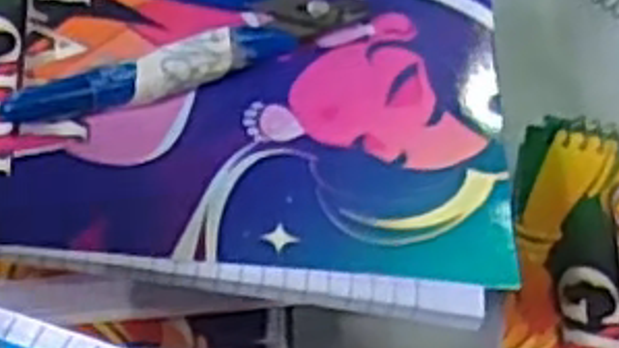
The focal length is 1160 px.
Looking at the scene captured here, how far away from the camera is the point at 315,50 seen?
0.390 metres

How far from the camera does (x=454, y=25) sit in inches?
15.90

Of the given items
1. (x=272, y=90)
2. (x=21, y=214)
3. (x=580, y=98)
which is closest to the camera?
(x=21, y=214)

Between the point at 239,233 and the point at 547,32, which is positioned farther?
the point at 547,32

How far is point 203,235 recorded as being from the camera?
1.110 ft

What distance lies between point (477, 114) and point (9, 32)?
0.511 ft

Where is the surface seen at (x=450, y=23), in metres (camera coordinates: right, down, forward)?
(0.049, -0.052, 0.404)

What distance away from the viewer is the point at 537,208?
42.1cm

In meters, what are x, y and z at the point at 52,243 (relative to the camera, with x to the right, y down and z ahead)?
(-0.073, 0.020, 0.331)

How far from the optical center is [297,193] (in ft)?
1.158

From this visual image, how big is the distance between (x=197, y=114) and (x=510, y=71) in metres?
0.188

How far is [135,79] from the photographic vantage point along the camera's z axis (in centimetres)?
35.9

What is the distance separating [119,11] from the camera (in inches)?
15.39

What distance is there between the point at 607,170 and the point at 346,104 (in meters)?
0.112

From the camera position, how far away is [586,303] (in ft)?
1.304

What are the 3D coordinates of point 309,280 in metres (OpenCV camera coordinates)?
(0.000, 0.030, 0.334)

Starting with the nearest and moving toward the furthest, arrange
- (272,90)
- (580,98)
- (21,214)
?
(21,214) < (272,90) < (580,98)

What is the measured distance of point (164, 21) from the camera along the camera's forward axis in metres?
0.389

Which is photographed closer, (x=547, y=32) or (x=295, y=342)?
(x=295, y=342)

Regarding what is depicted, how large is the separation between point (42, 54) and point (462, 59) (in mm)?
140

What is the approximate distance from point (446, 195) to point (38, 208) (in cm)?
12.2

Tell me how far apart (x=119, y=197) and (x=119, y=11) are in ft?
0.253
